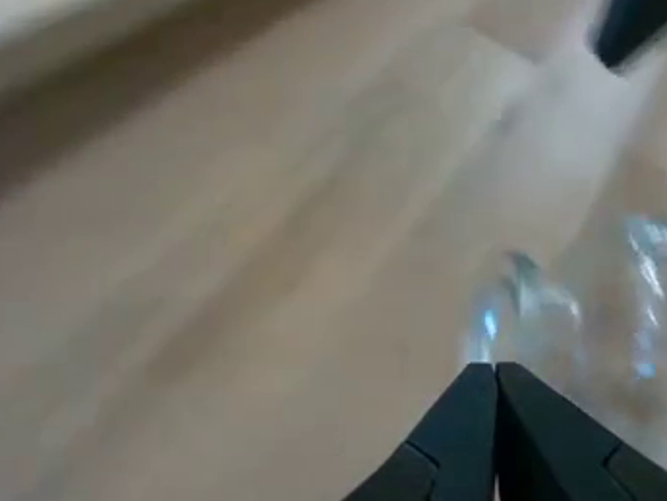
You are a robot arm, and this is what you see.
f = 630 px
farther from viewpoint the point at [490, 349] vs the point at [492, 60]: the point at [492, 60]
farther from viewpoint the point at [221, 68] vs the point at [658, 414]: the point at [221, 68]
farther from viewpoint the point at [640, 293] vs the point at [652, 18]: the point at [640, 293]
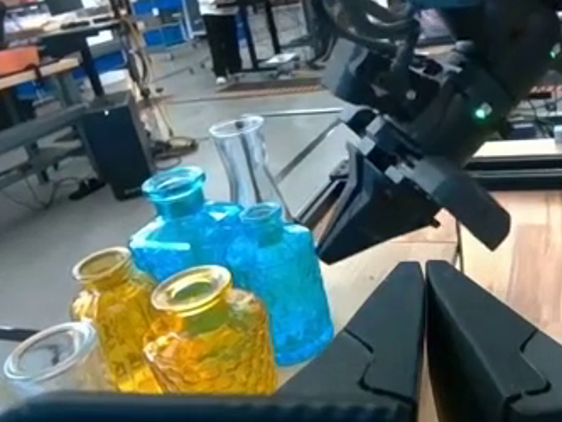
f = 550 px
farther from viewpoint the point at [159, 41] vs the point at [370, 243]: the point at [159, 41]
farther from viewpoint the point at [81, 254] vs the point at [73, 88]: the point at [73, 88]
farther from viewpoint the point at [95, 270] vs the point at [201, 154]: the point at [201, 154]
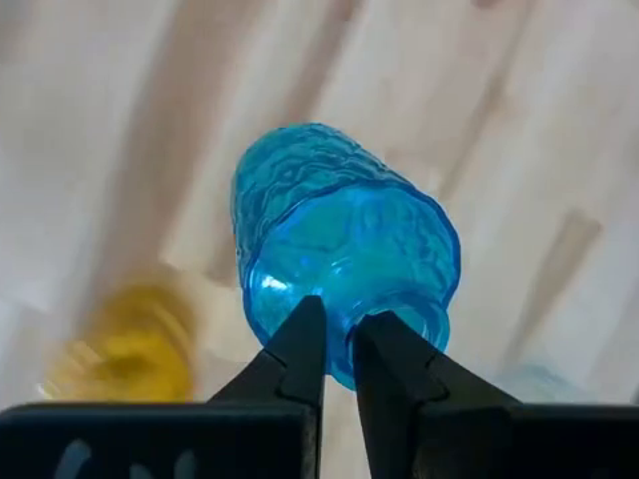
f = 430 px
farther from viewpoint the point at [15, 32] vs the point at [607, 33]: the point at [607, 33]
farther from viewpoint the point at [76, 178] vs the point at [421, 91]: the point at [421, 91]
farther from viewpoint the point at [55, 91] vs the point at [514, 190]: the point at [514, 190]
